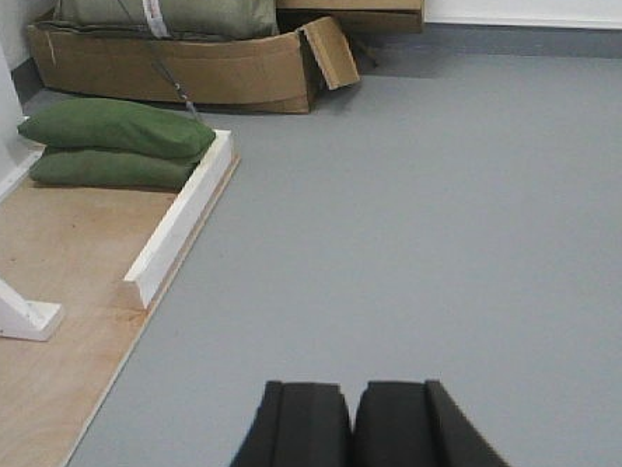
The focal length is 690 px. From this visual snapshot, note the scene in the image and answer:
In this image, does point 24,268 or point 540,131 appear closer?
point 24,268

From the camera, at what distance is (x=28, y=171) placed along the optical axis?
189.1 cm

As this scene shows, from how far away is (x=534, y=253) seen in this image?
1.587m

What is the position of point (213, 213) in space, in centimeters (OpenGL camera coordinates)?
(-24.8, 5.0, -179.2)

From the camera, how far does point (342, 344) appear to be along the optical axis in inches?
54.47

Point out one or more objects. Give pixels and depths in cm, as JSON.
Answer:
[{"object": "green bags", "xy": [116, 138], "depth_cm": 180.9}]

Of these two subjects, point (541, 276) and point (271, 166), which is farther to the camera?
point (271, 166)

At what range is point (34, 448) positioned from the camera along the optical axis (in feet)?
3.960

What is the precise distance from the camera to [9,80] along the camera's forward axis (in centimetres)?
188.2

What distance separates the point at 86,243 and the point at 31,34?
94.0 centimetres

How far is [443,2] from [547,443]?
180.1cm

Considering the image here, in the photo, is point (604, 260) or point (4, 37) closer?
point (604, 260)

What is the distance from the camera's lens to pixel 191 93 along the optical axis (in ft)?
7.309

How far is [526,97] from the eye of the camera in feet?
7.405

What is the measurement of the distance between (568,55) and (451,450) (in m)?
2.650

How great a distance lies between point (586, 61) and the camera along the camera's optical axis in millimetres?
2477

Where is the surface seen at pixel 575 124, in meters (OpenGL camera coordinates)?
(0.806, 0.335, -2.090)

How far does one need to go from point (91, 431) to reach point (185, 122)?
34.14 inches
